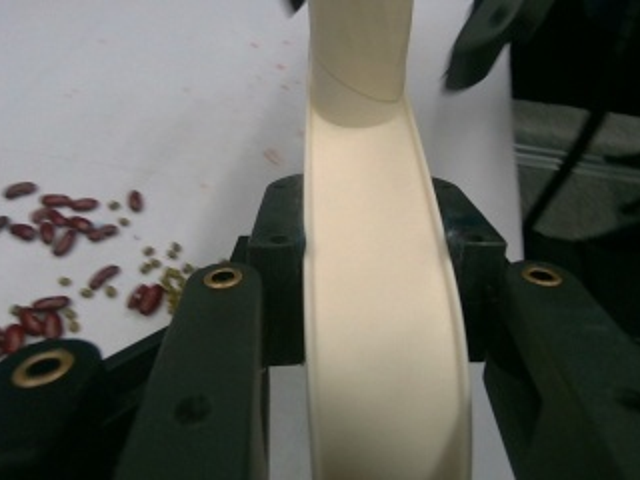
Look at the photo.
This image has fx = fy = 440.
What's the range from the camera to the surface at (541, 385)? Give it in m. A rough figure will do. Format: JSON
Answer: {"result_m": 0.06}
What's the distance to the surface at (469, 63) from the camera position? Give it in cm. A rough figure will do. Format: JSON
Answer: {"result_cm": 11}
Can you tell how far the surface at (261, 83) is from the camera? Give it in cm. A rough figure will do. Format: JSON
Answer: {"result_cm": 33}
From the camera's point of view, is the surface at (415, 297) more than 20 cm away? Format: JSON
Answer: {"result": false}
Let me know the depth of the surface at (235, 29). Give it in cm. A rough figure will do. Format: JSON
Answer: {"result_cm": 38}
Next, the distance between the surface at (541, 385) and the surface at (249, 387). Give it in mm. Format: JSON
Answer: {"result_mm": 39}
